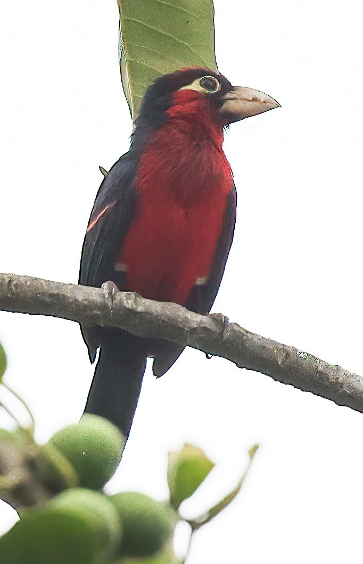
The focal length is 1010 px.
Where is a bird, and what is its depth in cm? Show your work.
Position in the image: (163, 225)
Edge pixels: (107, 416), (208, 69)
Span in the image = √((208 - 107)² + (416 - 69)²) = 361 px
True span ≈ 20.5 cm
Depth = focal length × true span / span in the image = 1010 × 20.5 / 361 = 57.4 cm
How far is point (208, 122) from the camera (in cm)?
60.4
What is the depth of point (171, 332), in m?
0.443
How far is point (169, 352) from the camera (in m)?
0.585
